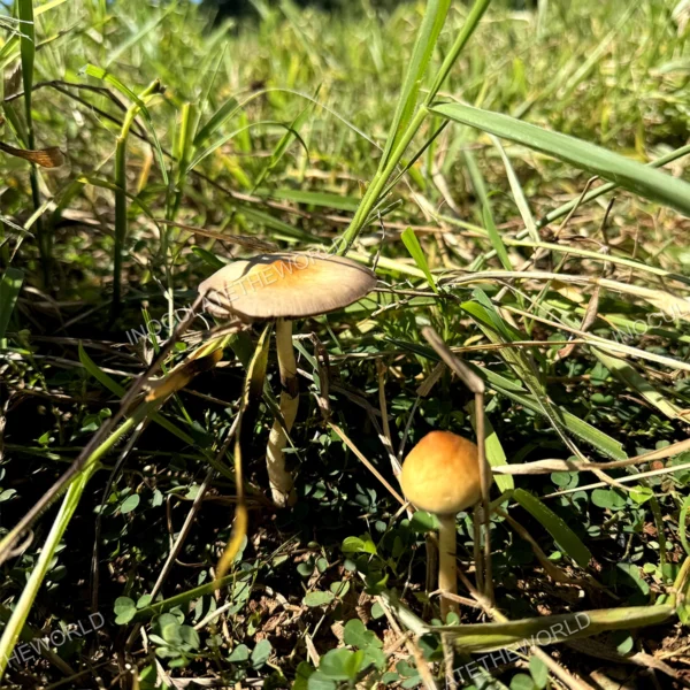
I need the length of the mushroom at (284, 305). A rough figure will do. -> Around 3 inches.
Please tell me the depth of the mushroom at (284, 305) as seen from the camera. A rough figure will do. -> Around 10 inches.
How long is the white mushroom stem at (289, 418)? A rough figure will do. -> Around 2 inches.
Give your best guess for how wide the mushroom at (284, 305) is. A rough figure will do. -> Around 2 inches.
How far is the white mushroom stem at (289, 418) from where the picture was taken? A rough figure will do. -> Around 11 inches.
